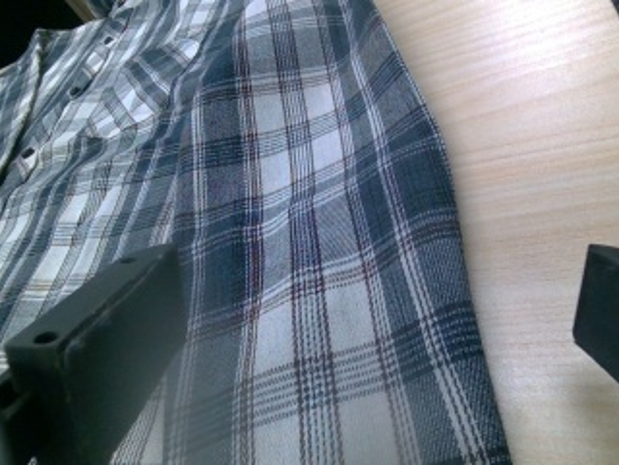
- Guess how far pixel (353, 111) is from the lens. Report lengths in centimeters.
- roughly 21.4 cm
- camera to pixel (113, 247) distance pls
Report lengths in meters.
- roughly 0.243 m
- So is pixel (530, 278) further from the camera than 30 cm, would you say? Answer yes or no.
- no
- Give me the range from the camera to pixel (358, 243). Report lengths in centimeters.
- roughly 16.3 cm
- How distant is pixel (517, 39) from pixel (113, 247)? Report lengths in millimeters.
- roughly 236 mm
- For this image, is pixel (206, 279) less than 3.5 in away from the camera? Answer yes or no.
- no
